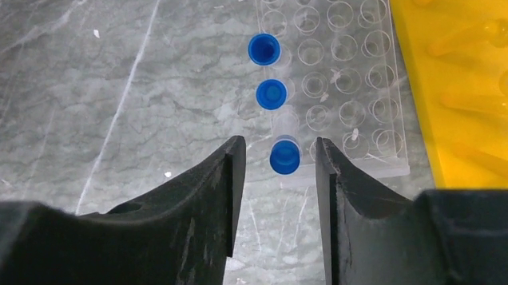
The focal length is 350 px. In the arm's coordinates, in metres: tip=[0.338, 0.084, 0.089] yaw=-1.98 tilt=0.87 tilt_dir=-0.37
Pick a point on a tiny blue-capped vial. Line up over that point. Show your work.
Tiny blue-capped vial: at (265, 46)
Where the gripper would land: (291, 131)
Offset right in the image ≈ -0.005 m
Offset up in the image ≈ 0.042 m
Image right, in the arm's axes = (cos(yaw), sin(yaw)) = (cos(-1.98), sin(-1.98)) = (-0.398, -0.917)
Image up, in the arm's axes = (-sin(yaw), cos(yaw)) = (0.917, -0.398)
Move = offset right · image right + offset up · image up = -0.005 · (-0.398, -0.917) + 0.042 · (0.917, -0.398) = (0.041, -0.012) m
Target = tip + move = (0.338, 0.084) + (0.041, -0.012) = (0.379, 0.072) m
Distance to move = √(0.041² + (-0.012)²) = 0.043 m
Already lined up (within 0.02 m)? 0.043 ≥ 0.02, so no
